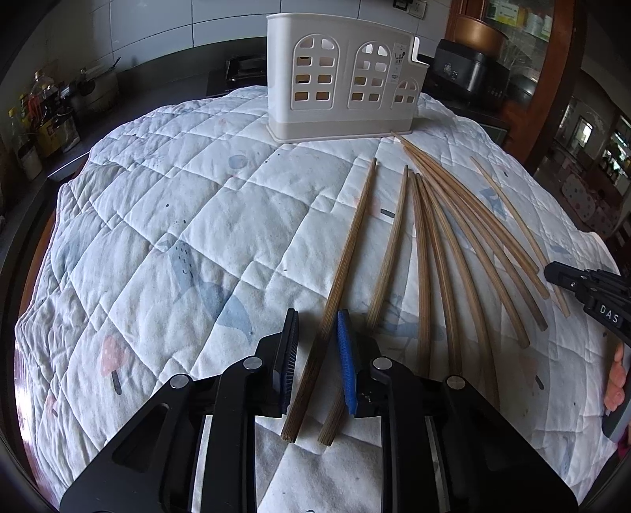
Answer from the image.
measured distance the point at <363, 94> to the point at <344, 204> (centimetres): 14.2
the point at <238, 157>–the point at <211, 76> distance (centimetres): 64.6
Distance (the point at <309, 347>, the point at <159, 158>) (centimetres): 25.9
